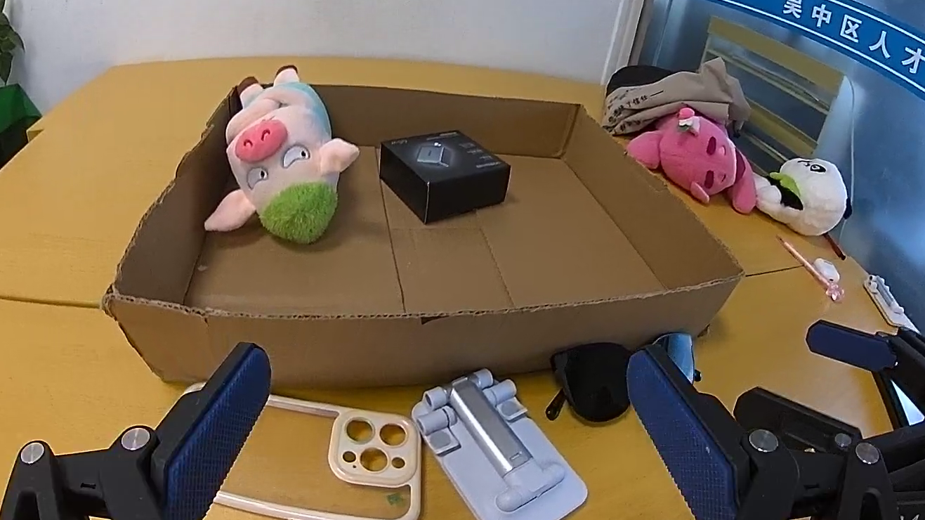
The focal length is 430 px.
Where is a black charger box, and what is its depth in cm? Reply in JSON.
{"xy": [441, 175], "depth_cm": 40.5}
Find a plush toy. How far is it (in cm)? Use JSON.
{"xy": [285, 156], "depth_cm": 32.5}
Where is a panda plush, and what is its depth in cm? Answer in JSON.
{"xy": [804, 194], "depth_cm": 52.7}
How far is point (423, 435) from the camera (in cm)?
22.8
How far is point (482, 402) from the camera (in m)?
0.239
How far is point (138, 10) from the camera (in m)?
0.727
